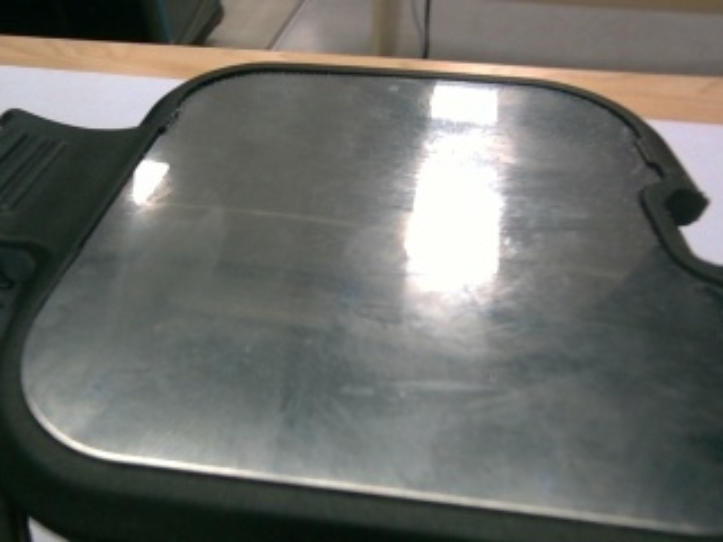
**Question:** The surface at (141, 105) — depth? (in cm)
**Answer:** around 24.2 cm

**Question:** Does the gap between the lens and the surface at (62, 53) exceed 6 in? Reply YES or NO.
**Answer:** YES

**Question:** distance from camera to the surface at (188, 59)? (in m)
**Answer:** around 0.319 m

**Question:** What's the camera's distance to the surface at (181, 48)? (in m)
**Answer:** around 0.329 m

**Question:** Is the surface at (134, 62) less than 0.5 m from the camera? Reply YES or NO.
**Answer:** YES

